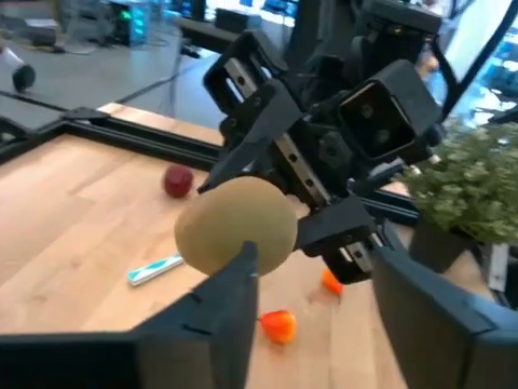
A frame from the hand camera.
Q: lateral offset of the dark red fruit near (178, 178) from the end effector's fingertips. No need to be exact.

I'd say 0.16 m left.

Advance the TCP 0.023 m along its approach direction: would it remain short of the brownish-green oval fruit near (243, 212)?

Yes.

Relative to where the hand is now, is the brownish-green oval fruit near (243, 212) left or right?

Confirmed: left.

What's the forward offset of the dark red fruit near (178, 178) from the fingertips along the tool axis? No need to be exact.

Approx. 0.39 m.

